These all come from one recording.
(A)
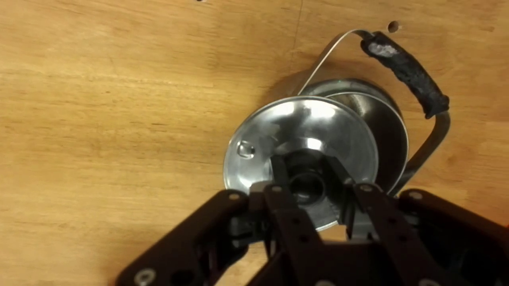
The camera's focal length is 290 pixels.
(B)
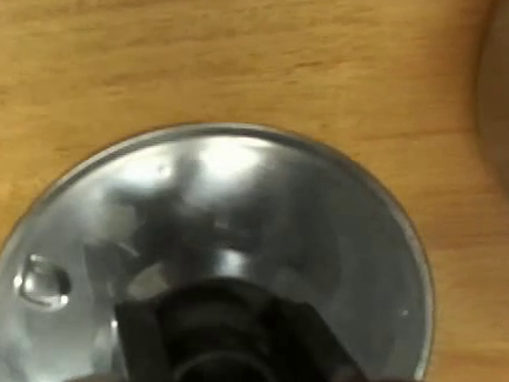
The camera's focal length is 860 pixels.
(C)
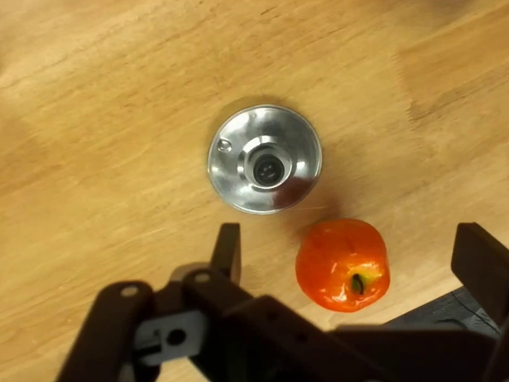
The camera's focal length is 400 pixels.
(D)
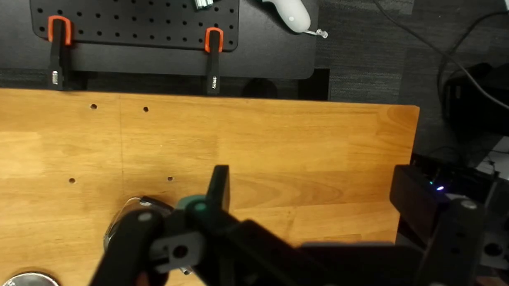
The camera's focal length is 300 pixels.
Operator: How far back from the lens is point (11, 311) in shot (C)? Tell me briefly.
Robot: 14.2 in.
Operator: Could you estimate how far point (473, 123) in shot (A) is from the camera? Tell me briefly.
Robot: The depth is 10.8 in.
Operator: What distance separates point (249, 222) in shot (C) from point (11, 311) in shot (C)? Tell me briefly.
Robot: Straight line: 8.7 in.
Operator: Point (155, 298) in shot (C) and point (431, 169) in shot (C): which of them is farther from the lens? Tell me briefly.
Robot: Point (431, 169) in shot (C) is deeper.
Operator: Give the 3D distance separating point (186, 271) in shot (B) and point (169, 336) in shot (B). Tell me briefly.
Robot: Best guess: 0.6 in.
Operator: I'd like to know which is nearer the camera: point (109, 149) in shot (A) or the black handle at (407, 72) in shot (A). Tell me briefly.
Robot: The black handle at (407, 72) in shot (A), I think.
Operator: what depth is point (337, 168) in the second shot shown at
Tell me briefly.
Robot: 7.0 in or so.
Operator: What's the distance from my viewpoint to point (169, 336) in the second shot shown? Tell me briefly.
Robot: I'd estimate 6.5 in.
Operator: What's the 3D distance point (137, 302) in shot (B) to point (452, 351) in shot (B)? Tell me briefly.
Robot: Roughly 5.0 in in a straight line.
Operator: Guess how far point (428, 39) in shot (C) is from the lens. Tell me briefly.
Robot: It's roughly 12.1 in from the lens.
